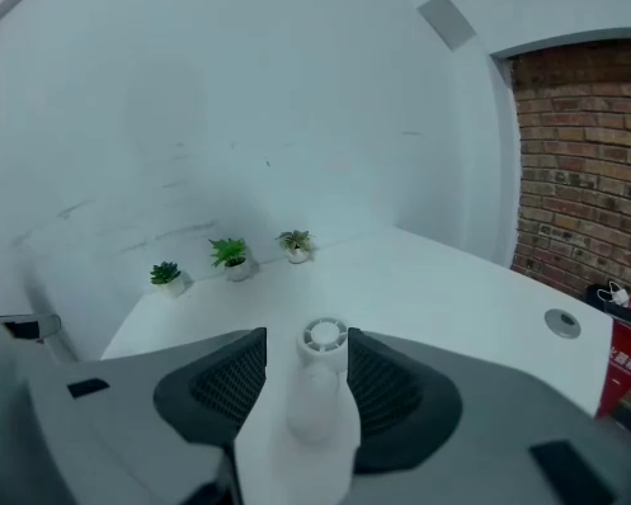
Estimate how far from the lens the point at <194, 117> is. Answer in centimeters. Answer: 32.6cm
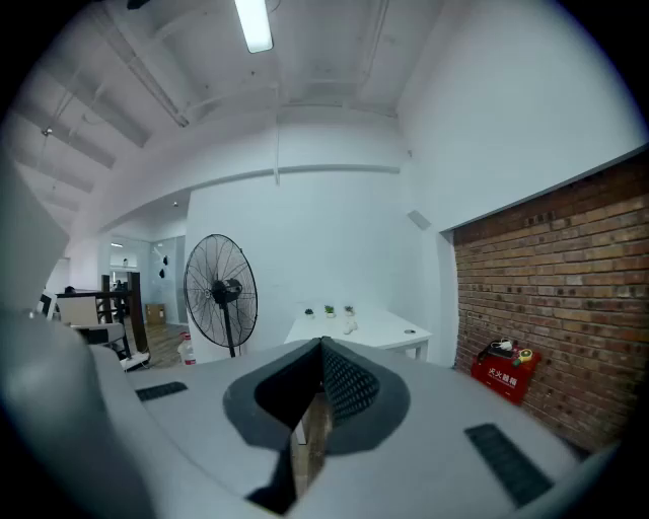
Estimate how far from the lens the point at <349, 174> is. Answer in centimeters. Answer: 132.4cm
